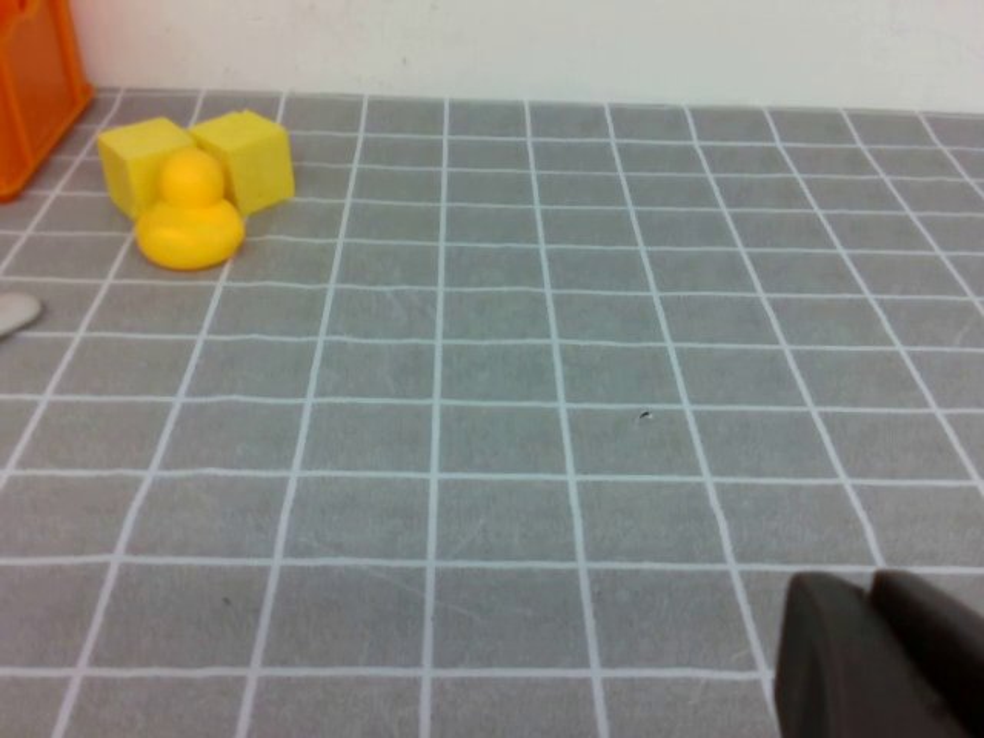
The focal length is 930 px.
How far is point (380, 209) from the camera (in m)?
0.469
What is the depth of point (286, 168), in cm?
46.2
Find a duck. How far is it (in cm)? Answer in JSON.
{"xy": [192, 229], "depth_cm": 41.0}
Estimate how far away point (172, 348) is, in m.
0.379
